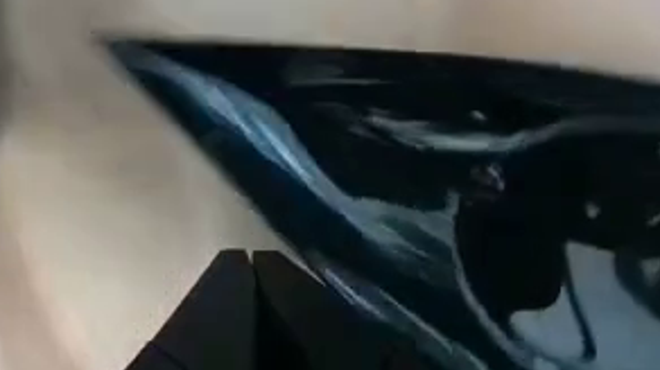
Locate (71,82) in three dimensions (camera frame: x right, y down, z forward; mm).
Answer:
(-41, -16, 110)

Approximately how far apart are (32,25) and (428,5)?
0.193ft

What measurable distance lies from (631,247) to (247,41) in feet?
0.189

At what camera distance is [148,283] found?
0.121 m

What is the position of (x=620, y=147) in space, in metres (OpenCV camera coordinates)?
(0.036, -0.005, 0.100)

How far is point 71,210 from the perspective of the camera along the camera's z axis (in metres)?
0.118

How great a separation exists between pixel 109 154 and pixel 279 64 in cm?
3.2

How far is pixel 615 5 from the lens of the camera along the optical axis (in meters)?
0.096

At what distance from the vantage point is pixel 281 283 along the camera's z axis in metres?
0.092

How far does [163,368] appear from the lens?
67 mm

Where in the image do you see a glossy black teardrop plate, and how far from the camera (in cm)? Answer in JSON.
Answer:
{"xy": [541, 249], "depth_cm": 10.5}

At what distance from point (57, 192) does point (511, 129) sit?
0.071 metres

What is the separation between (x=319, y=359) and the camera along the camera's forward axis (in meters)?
0.074

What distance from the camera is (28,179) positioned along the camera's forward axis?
0.117m

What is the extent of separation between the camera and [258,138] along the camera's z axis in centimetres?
10.5
